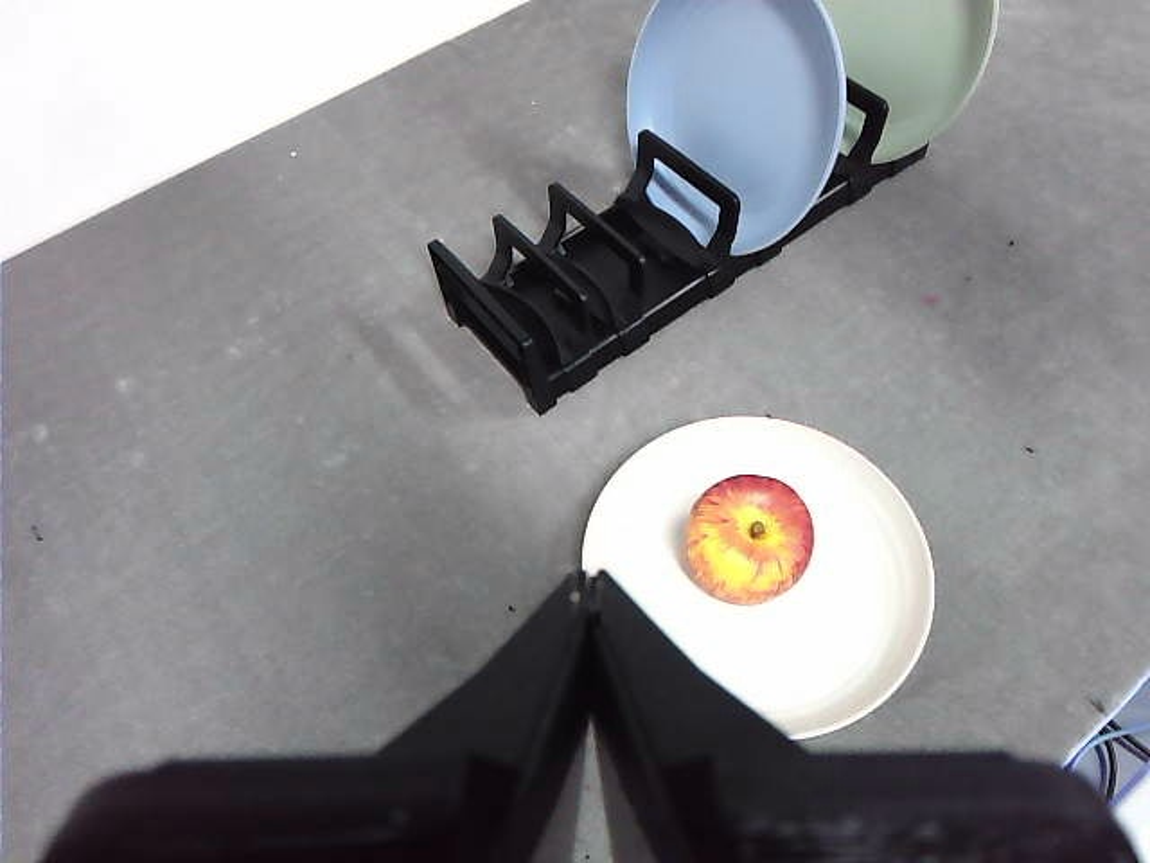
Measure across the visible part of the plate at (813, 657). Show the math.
Real size: about 20.3 cm
Edge pixels: (647, 446), (908, 672)
Apparent size = sqrt((908 - 647)^2 + (672 - 446)^2) = 345 px
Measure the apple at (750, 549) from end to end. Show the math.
Real size: about 7.5 cm
Edge pixels: (750, 475), (750, 603)
Apparent size = 603 - 475 = 128 px
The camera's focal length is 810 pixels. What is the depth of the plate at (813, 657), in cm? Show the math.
Distance = focal length * real size / apparent size = 810 * 20.3 / 345 = 47.7 cm
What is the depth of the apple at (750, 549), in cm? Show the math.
Distance = focal length * real size / apparent size = 810 * 7.5 / 128 = 47.5 cm
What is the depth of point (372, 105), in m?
0.784
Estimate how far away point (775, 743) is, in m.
0.079
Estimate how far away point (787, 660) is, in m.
0.465
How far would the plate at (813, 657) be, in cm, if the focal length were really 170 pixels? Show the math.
Distance = focal length * real size / apparent size = 170 * 20.3 / 345 = 10.0 cm
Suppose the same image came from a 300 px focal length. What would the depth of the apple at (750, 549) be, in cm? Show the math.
Distance = focal length * real size / apparent size = 300 * 7.5 / 128 = 17.6 cm
